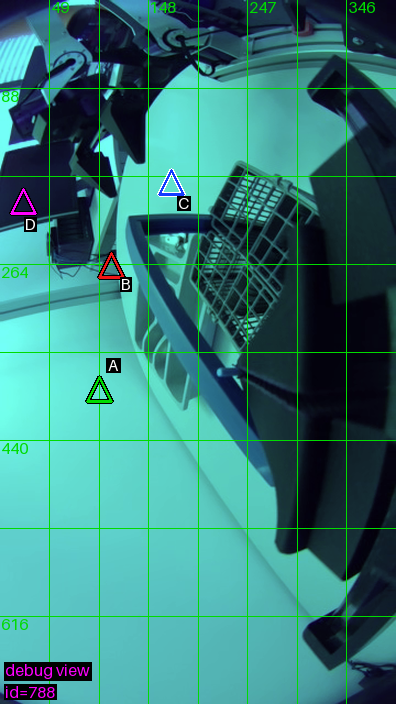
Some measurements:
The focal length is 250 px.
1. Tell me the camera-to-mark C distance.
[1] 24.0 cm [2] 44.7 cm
[2]
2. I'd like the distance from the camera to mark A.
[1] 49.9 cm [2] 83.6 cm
[2]
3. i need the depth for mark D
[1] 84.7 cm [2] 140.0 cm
[1]
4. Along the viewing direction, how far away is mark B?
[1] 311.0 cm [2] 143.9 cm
[2]
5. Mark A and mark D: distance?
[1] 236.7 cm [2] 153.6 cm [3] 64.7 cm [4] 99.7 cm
[4]
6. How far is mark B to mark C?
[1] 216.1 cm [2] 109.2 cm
[2]
